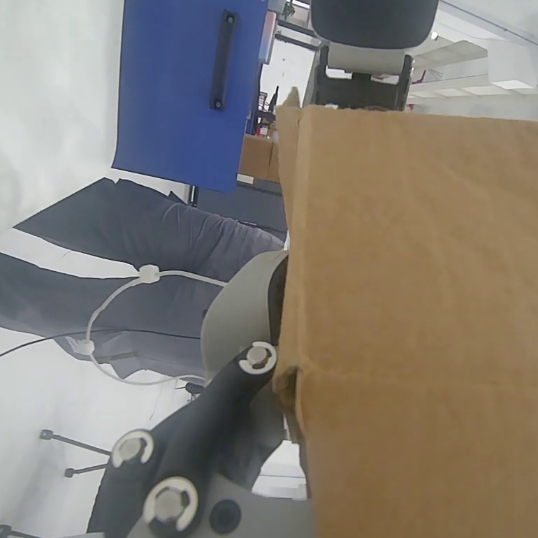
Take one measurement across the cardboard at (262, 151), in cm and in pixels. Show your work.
Real size ≈ 8.9 cm
Edge pixels: (258, 178), (265, 136)
Size in the image = √((265 - 258)² + (178 - 136)²) = 43 px
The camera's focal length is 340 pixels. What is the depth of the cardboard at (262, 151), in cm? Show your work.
Distance = focal length × real size / size in the image = 340 × 8.9 / 43 = 70.4 cm
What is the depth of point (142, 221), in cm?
81.3
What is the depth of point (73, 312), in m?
0.747
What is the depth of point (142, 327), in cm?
77.3
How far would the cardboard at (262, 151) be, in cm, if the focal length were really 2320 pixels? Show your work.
Distance = focal length × real size / size in the image = 2320 × 8.9 / 43 = 480.2 cm
